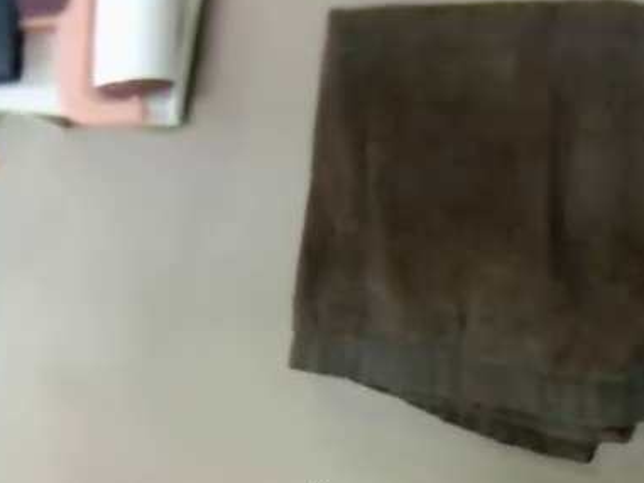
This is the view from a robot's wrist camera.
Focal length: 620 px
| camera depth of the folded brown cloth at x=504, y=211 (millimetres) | 220 |
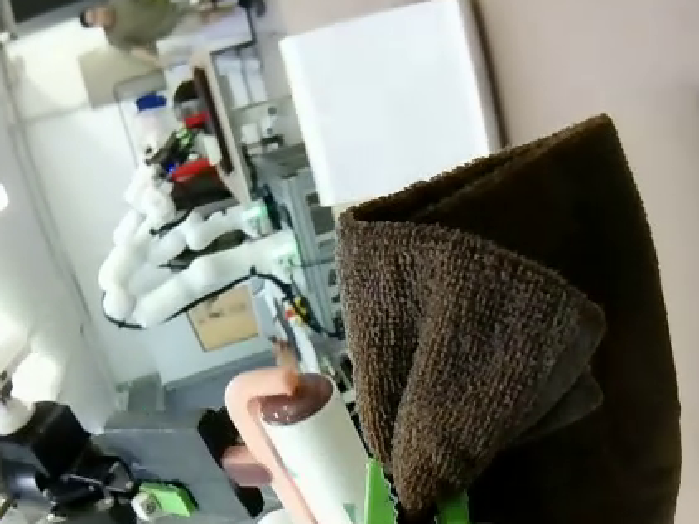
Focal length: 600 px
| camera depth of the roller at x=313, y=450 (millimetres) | 290 |
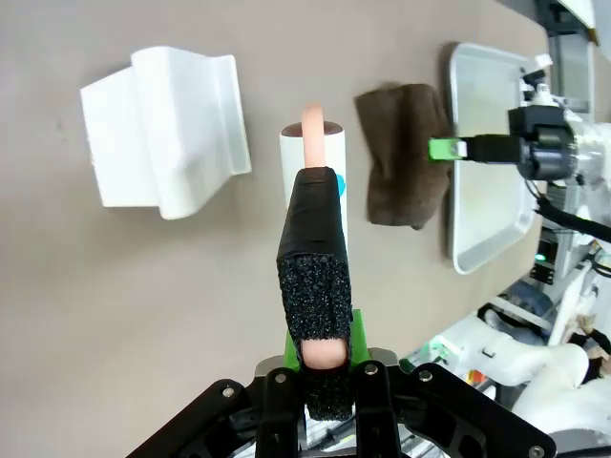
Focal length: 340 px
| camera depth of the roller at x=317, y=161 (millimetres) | 155 |
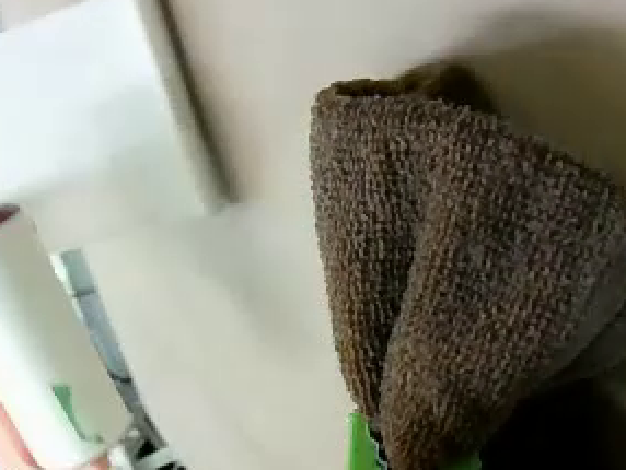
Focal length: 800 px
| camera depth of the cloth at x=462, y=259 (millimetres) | 117 |
